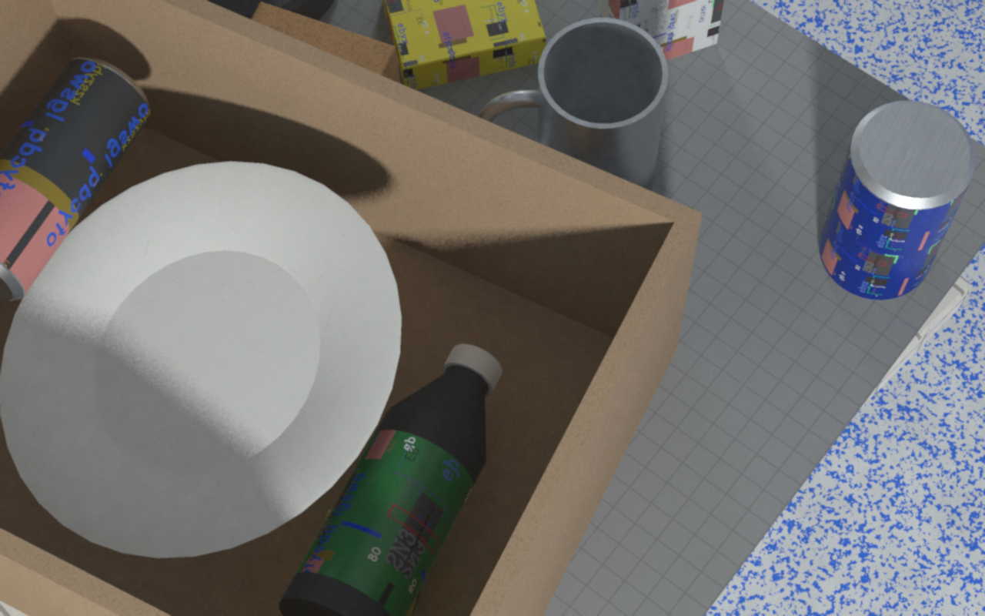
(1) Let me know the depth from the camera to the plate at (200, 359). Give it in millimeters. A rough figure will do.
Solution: ~919mm
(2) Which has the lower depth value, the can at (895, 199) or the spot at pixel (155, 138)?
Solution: the can at (895, 199)
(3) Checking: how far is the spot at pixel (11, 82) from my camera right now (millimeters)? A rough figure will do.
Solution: ~991mm
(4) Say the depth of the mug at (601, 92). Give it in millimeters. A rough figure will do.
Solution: ~1050mm
